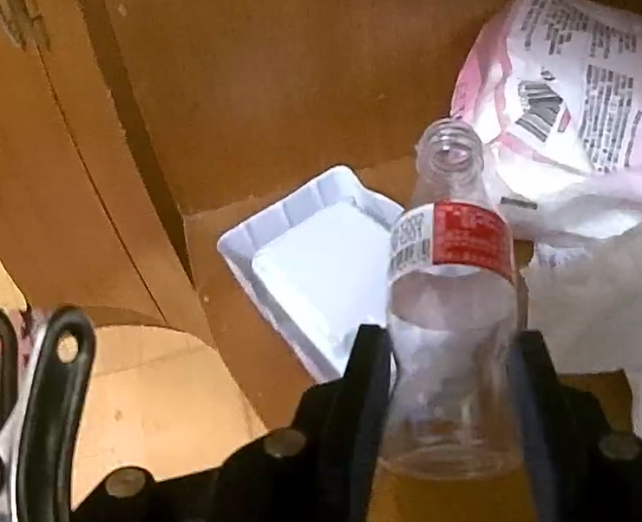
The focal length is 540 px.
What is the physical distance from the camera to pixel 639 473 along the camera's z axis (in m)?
0.065

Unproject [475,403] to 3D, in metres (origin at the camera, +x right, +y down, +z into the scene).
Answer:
(0.033, 0.032, 0.113)

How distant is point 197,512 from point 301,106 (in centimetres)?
23.8

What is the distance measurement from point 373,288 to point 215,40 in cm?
14.7

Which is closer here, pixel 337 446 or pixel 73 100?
pixel 337 446

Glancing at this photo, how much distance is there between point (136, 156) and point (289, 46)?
0.109m

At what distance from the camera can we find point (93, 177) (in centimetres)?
55.6

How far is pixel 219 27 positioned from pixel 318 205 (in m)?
0.102

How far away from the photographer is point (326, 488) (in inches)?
3.06

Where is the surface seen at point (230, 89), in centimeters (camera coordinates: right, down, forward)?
(-5.0, -8.7, 26.6)

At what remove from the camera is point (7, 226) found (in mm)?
680

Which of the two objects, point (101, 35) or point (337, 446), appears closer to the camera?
point (337, 446)

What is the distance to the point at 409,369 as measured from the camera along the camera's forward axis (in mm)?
120

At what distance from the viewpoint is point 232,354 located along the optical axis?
0.236 m

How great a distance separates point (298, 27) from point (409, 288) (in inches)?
7.01

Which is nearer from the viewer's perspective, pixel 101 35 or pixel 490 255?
pixel 490 255

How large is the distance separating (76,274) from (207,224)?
1.707 ft

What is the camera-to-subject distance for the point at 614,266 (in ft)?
0.425

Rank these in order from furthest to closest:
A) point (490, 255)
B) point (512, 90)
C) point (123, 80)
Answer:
point (123, 80), point (512, 90), point (490, 255)

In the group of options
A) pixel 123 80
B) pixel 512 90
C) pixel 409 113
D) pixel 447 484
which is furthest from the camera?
pixel 409 113

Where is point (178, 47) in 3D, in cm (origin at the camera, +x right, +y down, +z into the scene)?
(-7.5, -10.3, 24.5)

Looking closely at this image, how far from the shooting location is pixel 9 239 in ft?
2.292

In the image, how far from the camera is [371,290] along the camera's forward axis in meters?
0.198
